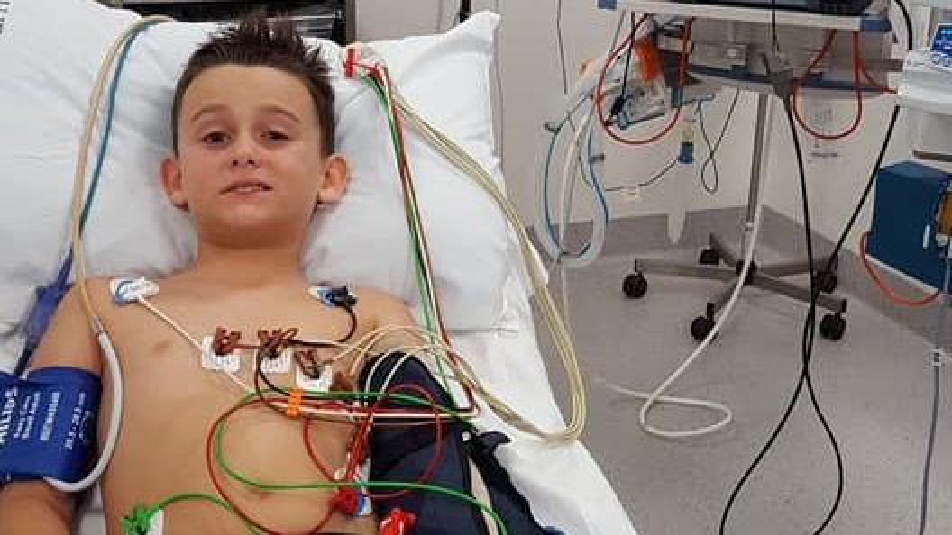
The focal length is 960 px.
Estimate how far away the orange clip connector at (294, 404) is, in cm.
108.9
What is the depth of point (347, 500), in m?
1.05
